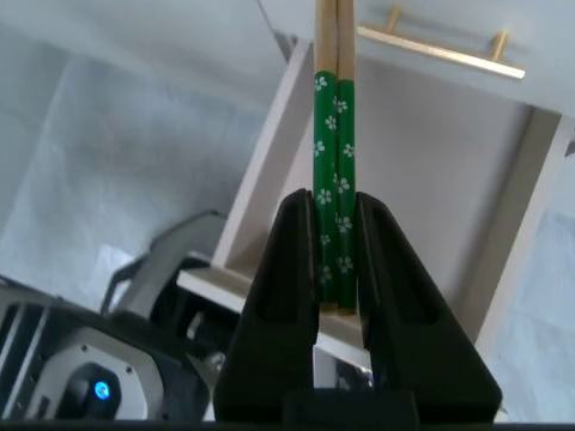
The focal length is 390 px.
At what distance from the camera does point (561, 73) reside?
1.047 feet

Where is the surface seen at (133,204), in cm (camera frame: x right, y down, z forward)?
(-42.6, -3.2, 110.4)

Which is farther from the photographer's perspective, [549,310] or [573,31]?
[549,310]

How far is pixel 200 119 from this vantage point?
3.478ft

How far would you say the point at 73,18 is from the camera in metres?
0.72

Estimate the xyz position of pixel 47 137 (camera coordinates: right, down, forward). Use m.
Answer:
(-0.713, -0.234, 1.187)

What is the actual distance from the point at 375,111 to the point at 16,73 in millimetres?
989

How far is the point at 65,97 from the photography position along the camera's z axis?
3.846ft

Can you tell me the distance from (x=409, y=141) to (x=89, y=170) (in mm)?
936

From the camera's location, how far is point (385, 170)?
603mm

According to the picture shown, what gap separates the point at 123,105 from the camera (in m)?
1.12

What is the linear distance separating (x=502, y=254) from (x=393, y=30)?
0.956ft

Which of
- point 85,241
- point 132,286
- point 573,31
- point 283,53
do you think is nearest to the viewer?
point 573,31

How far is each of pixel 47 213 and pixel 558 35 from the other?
129.2cm

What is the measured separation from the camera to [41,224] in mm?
1190

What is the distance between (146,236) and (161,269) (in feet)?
1.02

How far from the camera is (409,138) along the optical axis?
593mm

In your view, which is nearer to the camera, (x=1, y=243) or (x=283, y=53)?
(x=283, y=53)

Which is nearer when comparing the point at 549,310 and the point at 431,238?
the point at 431,238

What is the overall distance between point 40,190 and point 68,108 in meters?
0.26

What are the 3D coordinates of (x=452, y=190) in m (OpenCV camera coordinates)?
(0.247, -0.037, 0.577)

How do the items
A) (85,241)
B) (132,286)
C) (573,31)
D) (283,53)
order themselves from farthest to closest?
1. (85,241)
2. (132,286)
3. (283,53)
4. (573,31)

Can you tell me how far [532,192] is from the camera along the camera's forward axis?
43.3 cm
